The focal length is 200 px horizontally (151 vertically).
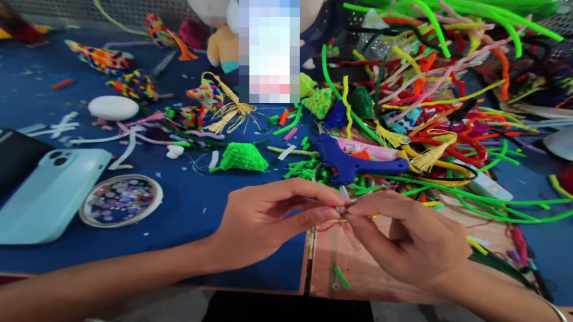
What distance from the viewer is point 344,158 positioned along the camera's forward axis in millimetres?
261

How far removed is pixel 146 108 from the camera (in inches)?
14.49

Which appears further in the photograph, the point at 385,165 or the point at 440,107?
the point at 440,107

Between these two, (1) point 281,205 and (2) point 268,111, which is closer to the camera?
(1) point 281,205

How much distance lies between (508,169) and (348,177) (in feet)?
0.906

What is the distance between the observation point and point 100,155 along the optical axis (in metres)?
0.298

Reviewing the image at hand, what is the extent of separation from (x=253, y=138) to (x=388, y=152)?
0.208 meters

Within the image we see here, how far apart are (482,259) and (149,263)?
1.139 feet

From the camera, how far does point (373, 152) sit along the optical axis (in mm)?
301

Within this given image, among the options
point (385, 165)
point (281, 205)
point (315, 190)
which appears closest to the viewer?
point (315, 190)

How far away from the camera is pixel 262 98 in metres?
0.421

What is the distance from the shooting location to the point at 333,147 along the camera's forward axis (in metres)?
0.273

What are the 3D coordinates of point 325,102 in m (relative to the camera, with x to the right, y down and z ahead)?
(0.061, -0.118, 0.322)

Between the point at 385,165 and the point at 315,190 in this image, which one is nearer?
the point at 315,190

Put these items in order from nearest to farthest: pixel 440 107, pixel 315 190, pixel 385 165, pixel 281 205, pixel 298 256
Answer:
pixel 315 190 < pixel 281 205 < pixel 298 256 < pixel 385 165 < pixel 440 107

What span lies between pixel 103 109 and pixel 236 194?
348 mm

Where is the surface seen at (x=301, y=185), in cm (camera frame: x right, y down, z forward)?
(1.0, 2.2, 13.1)

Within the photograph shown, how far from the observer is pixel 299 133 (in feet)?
1.082

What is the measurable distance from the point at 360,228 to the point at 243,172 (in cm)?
20.1

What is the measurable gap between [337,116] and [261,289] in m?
0.315

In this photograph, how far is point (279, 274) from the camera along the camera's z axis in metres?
0.197

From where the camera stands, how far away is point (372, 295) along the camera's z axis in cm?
18.3

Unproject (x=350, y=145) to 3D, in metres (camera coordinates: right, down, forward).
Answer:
(0.099, -0.032, 0.305)
